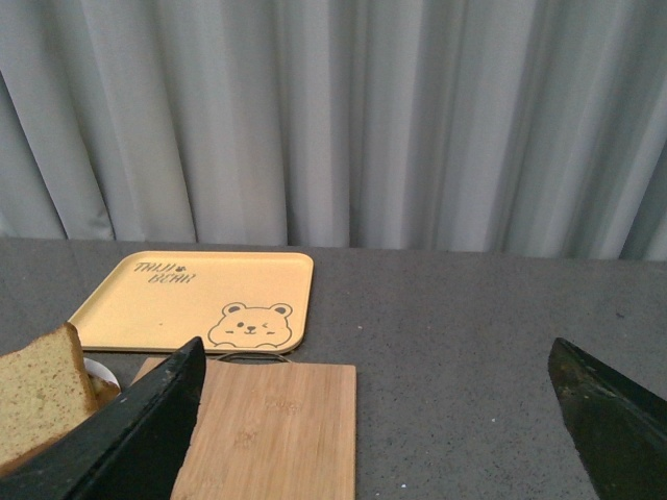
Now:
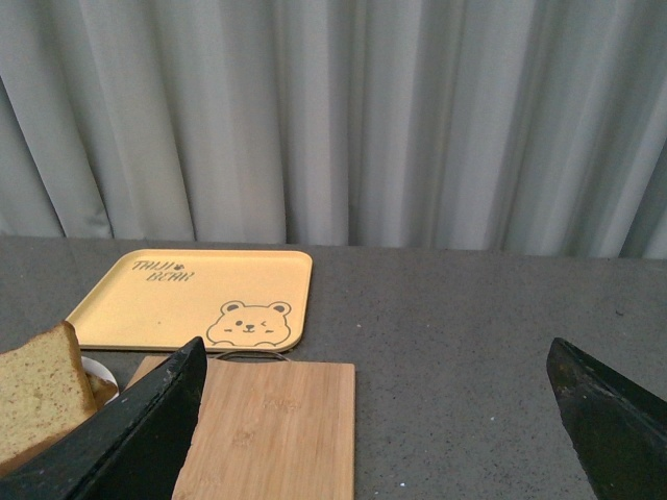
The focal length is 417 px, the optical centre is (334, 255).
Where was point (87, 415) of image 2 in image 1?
[88, 415]
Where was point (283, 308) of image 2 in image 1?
[285, 310]
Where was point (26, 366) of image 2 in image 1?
[29, 367]
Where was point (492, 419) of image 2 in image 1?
[493, 420]
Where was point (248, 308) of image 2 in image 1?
[250, 310]
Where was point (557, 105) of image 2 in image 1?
[557, 107]
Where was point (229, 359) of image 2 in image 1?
[231, 361]
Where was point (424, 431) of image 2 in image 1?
[425, 433]
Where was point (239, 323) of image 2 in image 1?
[240, 324]
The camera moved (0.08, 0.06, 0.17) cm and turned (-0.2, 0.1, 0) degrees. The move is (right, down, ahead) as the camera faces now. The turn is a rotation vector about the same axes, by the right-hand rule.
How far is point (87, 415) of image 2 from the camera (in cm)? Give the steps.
Same point in image 1: (88, 415)
Lens distortion: small
Corrected for the turn = (88, 415) rotated by (0.2, -0.1, 0) degrees = (87, 413)
Parallax in y = 413 − 415 = -2 px, too small to triangulate
Depth by eye ≈ 34.6 cm
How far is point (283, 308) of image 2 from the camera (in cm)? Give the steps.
Same point in image 1: (285, 310)
Lens distortion: small
Corrected for the turn = (285, 310) rotated by (0.2, -0.1, 0) degrees = (284, 309)
Parallax in x = 284 − 283 = 1 px, too small to triangulate
Depth by eye ≈ 56.9 cm
